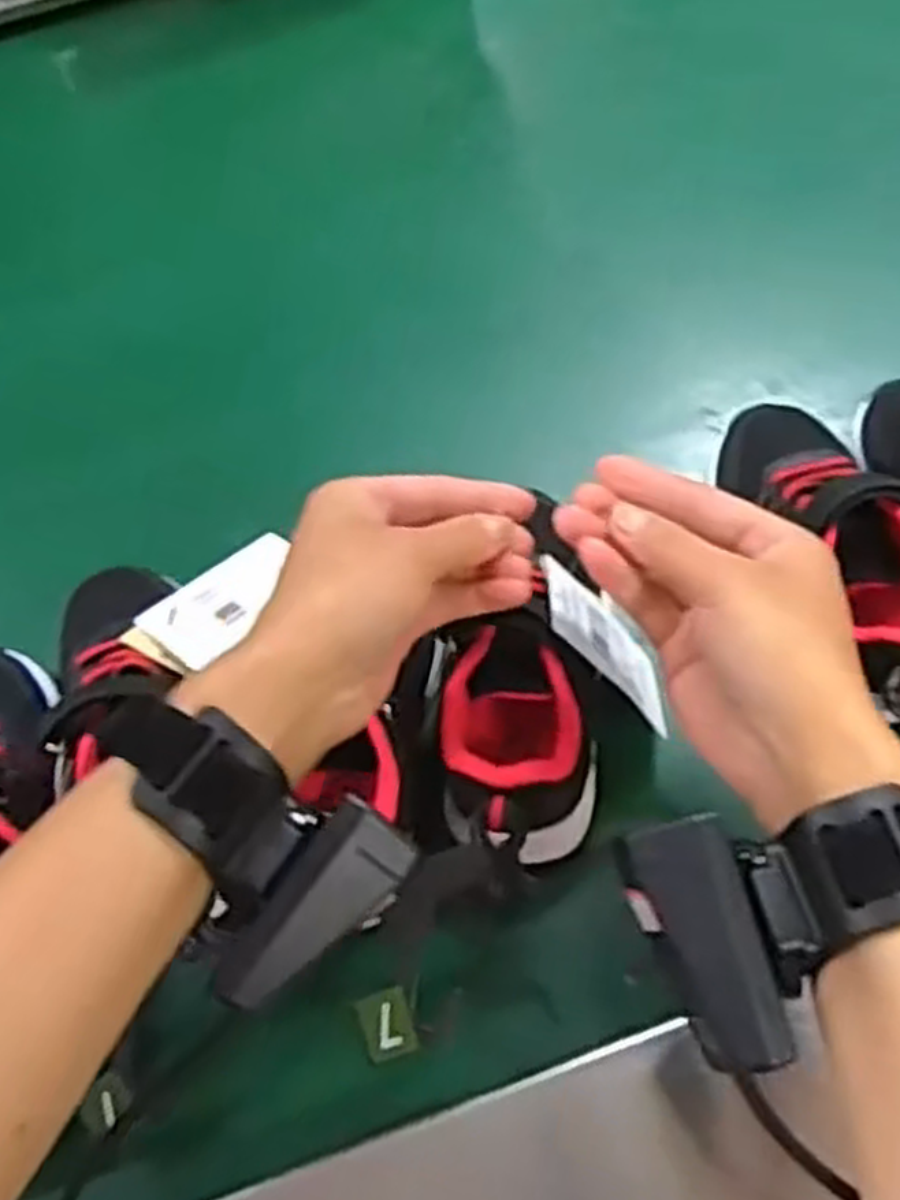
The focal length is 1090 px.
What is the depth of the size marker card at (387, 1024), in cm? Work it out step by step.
Edge pixels: (379, 990), (398, 1057)
Physical size ≈ 2.5 cm
Size in pixels = √((398 - 379)² + (1057 - 990)²) = 70 px
Depth = focal length · physical size / size in pixels = 1090 · 2.5 / 70 = 38.9 cm
